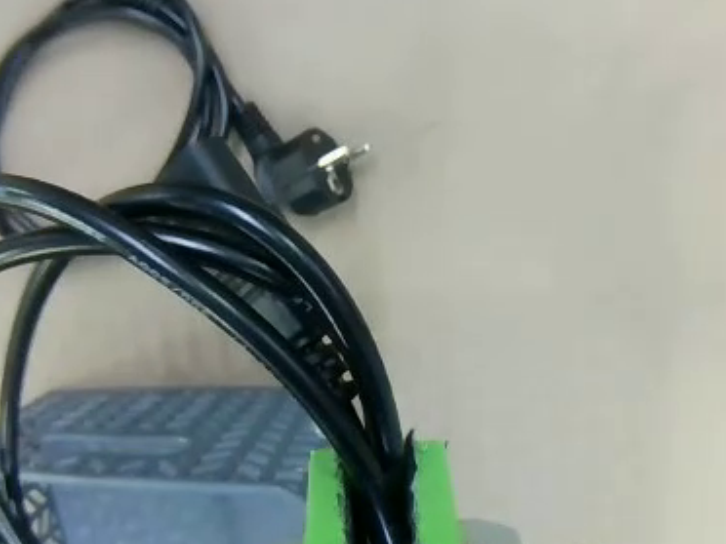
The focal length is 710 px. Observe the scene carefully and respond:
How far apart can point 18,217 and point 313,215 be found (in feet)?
0.577

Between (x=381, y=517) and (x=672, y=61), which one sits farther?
(x=672, y=61)

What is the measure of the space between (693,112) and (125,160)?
0.944 ft

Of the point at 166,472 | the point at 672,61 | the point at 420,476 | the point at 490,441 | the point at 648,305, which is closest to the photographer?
the point at 420,476

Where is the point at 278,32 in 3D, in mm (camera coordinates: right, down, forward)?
(-42, -118, 333)

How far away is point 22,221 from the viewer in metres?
0.369

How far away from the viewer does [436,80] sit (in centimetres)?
32.7

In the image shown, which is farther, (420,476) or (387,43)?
(387,43)

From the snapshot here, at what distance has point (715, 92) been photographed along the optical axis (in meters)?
0.305

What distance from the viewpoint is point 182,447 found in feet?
0.955

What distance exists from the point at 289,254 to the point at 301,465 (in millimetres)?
158

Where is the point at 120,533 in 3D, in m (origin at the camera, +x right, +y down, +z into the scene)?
(-0.155, 0.162, 0.408)

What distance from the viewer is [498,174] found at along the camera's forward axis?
0.331 meters

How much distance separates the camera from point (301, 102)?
0.338 m

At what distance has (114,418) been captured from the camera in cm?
33.5

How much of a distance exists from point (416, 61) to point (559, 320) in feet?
0.472

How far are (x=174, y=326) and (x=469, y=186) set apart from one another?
17.3 centimetres

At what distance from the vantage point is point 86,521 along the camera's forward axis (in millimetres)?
411

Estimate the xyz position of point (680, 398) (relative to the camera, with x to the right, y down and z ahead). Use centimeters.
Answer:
(16.4, 6.4, 33.8)

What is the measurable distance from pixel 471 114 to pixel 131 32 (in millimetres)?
179

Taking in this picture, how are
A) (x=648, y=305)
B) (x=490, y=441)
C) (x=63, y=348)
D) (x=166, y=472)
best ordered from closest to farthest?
(x=166, y=472) < (x=648, y=305) < (x=490, y=441) < (x=63, y=348)

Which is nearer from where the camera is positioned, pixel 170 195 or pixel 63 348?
pixel 170 195

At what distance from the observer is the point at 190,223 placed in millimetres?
136
